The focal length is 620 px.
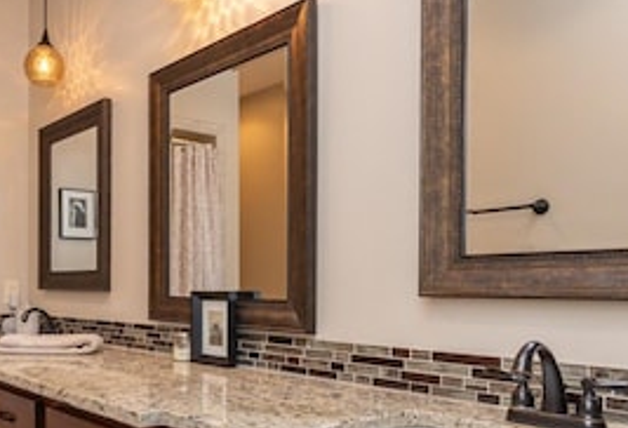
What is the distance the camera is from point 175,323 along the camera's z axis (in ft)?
6.97

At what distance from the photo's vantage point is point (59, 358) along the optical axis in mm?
1961

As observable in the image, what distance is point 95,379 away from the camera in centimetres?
146

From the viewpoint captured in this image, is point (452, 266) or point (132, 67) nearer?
point (452, 266)

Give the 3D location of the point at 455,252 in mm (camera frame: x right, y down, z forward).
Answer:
(284, 94, 1446)

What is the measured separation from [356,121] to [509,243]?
50 centimetres

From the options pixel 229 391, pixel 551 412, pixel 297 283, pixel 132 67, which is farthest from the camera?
pixel 132 67

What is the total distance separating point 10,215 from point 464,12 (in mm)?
2304

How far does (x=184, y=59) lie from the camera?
2150mm

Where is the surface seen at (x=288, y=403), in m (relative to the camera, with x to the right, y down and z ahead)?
(-0.06, 0.40, 1.29)

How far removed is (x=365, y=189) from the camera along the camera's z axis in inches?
64.5

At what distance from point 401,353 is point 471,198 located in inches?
15.1

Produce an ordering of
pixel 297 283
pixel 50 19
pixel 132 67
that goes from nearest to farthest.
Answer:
pixel 297 283 < pixel 132 67 < pixel 50 19

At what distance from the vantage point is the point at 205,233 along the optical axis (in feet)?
6.67

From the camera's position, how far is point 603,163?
133cm

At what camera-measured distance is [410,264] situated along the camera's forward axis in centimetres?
154

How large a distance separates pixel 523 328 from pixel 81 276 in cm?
185

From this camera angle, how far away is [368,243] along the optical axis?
1.62 metres

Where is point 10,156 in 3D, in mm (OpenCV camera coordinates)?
(-1531, -306, 2929)

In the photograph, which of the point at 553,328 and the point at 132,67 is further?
the point at 132,67

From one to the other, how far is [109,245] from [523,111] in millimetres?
1642

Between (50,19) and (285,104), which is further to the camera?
(50,19)

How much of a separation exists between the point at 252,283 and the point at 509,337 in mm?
751
